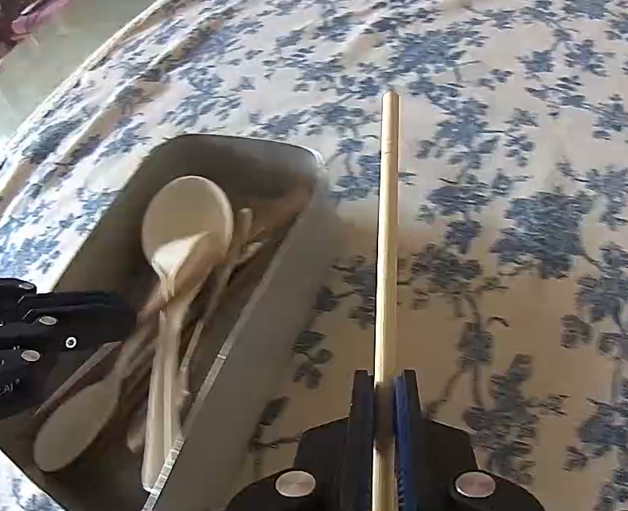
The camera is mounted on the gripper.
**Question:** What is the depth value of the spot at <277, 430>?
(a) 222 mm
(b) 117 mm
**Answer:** a

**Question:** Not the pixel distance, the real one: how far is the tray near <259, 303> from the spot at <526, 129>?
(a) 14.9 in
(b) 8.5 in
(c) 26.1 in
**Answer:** b

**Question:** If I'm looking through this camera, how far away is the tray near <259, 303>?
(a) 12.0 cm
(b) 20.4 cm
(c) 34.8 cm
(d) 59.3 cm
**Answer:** b

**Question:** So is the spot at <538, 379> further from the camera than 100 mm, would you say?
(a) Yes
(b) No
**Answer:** a

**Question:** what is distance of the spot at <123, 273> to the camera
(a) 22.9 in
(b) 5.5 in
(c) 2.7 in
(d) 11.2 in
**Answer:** d

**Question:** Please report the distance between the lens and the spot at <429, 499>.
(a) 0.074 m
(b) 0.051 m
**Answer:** a

